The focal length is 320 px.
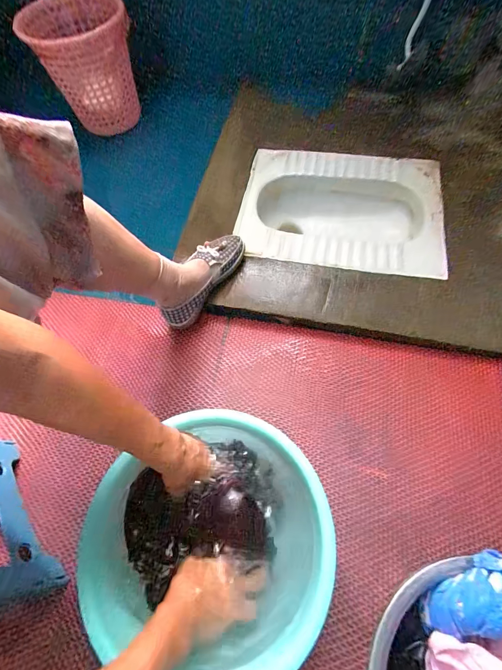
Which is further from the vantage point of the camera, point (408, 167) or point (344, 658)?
point (408, 167)

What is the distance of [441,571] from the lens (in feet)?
1.352

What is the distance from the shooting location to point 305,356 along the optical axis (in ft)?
2.168

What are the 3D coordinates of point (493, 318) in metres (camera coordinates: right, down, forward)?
(0.484, -0.033, 0.630)

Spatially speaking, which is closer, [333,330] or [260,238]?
[333,330]

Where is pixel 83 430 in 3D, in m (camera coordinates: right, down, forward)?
(-0.184, 0.105, 0.347)

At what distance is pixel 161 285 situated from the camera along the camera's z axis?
1.855 ft

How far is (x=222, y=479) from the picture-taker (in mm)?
468

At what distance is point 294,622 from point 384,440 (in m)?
0.317

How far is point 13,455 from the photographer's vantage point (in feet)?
1.911

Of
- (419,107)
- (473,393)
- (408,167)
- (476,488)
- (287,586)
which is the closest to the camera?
(287,586)

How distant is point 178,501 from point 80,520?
24.4 centimetres

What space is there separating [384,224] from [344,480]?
0.639 meters

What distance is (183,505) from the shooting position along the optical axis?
0.455 metres

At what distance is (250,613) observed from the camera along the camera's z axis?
0.416 meters

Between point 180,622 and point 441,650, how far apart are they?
314 millimetres

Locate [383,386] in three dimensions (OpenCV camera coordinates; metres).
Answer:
(0.260, 0.102, 0.620)

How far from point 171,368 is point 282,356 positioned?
239 millimetres

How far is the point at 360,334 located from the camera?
25.48 inches

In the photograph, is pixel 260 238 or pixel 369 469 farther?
pixel 260 238

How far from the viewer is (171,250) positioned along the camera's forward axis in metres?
0.703

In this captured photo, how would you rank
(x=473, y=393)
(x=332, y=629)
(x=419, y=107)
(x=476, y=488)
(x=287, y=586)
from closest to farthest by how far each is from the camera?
(x=287, y=586) < (x=332, y=629) < (x=476, y=488) < (x=473, y=393) < (x=419, y=107)

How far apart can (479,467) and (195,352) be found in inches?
22.61
